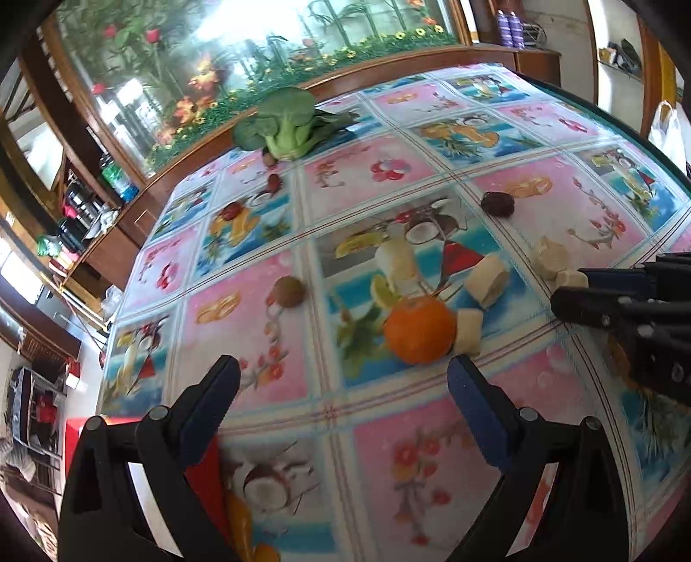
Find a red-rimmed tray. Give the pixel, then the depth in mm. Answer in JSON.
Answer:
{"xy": [207, 471], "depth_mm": 111}

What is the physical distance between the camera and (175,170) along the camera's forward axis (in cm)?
98.8

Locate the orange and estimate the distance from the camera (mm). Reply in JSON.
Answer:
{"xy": [420, 331], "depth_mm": 116}

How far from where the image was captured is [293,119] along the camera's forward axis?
29.1cm

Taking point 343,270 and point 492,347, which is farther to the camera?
point 343,270

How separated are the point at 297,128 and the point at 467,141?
0.212 m

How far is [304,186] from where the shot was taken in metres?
0.277

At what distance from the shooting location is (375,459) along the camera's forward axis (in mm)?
110

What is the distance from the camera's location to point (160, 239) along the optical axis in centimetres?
34.8

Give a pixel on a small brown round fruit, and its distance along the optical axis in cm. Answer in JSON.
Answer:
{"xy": [287, 291], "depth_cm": 17.4}

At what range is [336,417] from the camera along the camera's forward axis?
0.130m

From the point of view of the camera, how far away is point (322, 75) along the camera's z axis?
88.8 centimetres

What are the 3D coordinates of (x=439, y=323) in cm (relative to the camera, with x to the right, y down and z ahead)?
(4.4, 1.7, 11.5)

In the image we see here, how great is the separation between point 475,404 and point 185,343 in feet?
0.735

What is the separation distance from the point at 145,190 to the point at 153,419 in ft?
4.629

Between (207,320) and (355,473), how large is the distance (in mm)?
171

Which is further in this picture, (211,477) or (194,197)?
(194,197)

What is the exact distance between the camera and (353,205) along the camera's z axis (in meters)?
0.226

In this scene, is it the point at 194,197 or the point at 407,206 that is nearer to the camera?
the point at 407,206

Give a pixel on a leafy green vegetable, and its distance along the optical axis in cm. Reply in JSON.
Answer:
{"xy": [283, 122], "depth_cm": 29.2}

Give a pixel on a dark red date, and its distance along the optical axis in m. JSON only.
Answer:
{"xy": [498, 204], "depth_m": 0.157}

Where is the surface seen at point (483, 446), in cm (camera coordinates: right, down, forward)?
(4.7, 5.4, 6.8)
